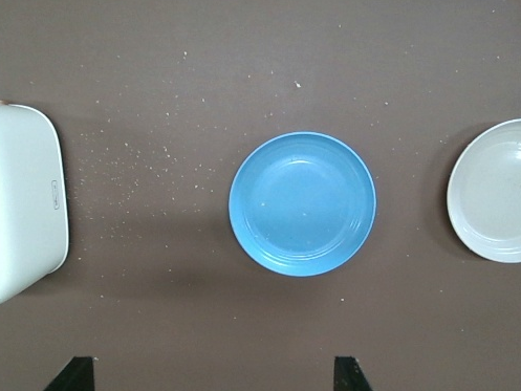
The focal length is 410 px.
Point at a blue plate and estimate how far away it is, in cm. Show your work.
Location: (302, 198)
Edge pixels: (250, 256), (354, 152)
Size in the image = √((354 − 250)² + (256 − 152)²) = 147 px
Actual size ≈ 19.8 cm
Depth = focal length × actual size / size in the image = 410 × 19.8 / 147 = 55.2 cm
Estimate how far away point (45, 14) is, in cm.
52.2
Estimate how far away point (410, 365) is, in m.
0.620
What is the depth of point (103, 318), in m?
0.600
